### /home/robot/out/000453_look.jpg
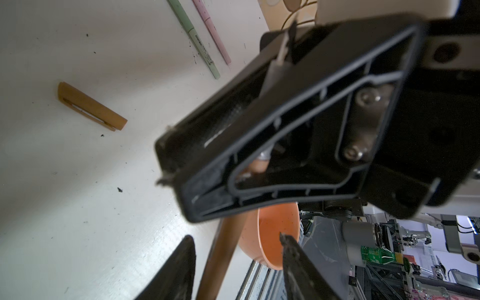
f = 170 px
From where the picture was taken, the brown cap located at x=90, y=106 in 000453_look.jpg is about 16.2 cm away.
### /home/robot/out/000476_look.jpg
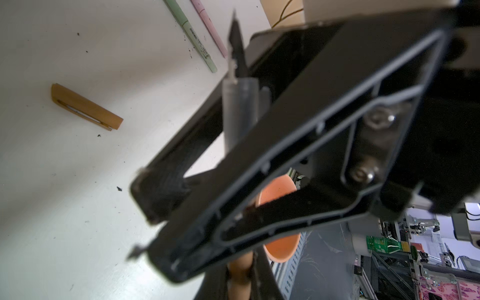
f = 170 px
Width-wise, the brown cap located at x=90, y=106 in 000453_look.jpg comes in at 1.8 cm.
